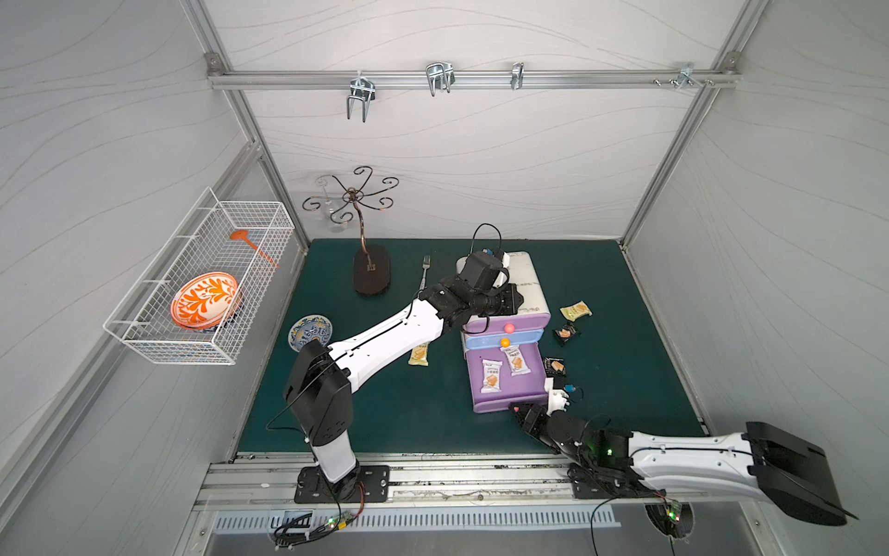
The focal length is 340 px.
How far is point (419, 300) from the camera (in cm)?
57.1
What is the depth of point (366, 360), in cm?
47.8
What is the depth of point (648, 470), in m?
0.58
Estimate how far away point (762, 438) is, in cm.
48.6
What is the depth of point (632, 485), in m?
0.65
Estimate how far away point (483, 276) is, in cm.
60.6
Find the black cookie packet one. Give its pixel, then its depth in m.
(561, 336), 0.984 m
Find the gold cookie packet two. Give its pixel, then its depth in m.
(572, 312), 1.031 m
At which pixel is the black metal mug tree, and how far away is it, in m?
(371, 267), 1.129 m
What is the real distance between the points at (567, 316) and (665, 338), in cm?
31.8
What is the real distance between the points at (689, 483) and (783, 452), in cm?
14.5
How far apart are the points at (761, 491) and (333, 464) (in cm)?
64.2
